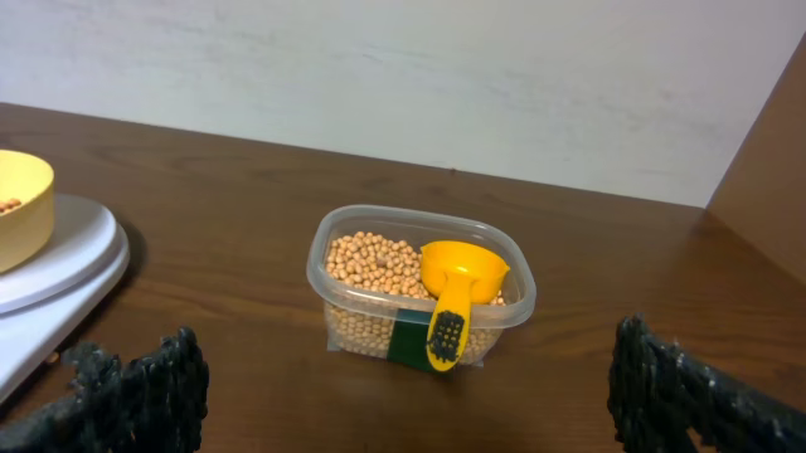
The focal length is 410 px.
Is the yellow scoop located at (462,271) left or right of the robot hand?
Right
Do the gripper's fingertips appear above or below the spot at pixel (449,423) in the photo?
Above
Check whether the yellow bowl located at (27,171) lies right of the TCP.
No
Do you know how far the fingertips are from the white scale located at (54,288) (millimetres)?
282 millimetres
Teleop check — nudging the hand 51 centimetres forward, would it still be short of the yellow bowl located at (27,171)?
No
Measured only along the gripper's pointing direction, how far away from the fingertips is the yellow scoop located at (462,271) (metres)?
0.186 metres
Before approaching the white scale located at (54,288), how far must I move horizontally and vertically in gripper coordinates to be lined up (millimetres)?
Left by 226 millimetres / down by 77 millimetres
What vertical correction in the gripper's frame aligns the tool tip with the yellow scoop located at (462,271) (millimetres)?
Down by 84 millimetres
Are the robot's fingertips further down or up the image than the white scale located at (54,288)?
Down
